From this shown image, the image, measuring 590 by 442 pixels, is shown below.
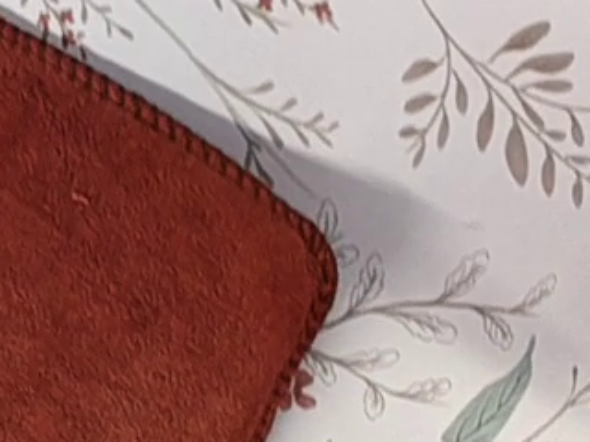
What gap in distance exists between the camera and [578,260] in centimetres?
14.5

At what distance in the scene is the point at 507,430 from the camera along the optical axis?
0.501ft

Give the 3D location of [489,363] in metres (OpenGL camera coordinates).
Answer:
(0.049, -0.036, -0.150)

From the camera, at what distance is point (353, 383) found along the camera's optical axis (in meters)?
0.15

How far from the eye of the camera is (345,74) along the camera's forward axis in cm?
14.1

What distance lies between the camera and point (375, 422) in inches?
6.06

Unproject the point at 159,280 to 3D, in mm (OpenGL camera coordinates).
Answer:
(-33, -15, -150)

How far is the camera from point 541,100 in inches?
5.50

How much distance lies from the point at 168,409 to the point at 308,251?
55 mm

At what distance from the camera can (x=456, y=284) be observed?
0.484ft

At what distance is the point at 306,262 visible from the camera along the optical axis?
0.478ft

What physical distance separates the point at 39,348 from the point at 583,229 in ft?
0.47

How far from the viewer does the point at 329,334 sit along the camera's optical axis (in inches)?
5.94

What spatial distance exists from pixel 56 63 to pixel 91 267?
2.00 inches

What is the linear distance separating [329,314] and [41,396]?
0.08m

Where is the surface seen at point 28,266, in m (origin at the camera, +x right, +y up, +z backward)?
(-0.068, -0.012, -0.151)

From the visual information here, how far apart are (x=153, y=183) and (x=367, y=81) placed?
0.06 m

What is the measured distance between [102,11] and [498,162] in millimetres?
102
